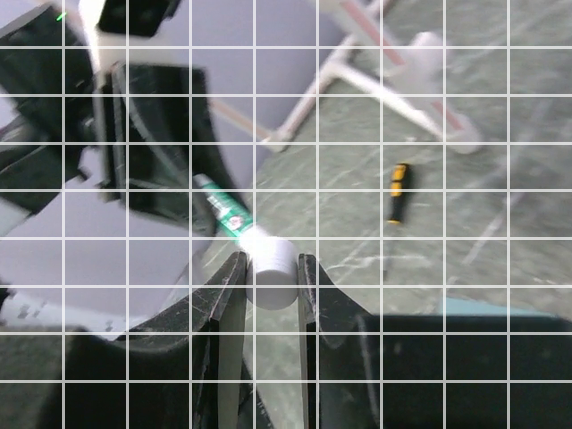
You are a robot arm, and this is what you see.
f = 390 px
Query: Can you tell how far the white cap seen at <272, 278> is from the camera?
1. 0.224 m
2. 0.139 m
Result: 2
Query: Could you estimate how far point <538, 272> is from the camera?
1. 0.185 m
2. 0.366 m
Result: 2
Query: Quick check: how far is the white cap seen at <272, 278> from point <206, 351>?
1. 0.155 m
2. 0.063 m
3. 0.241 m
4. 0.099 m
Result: 2
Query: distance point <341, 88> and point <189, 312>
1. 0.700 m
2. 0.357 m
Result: 1
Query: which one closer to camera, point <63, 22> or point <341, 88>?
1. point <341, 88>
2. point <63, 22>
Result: 2
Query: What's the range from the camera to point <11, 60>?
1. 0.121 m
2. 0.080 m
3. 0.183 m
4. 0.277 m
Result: 4
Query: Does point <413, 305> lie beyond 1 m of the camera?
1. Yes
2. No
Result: 2
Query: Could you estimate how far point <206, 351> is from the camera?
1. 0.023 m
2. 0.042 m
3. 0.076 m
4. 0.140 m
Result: 3
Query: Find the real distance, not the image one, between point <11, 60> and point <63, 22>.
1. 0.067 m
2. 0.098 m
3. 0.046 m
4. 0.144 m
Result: 3
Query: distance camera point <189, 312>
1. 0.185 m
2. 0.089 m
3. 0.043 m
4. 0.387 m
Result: 2
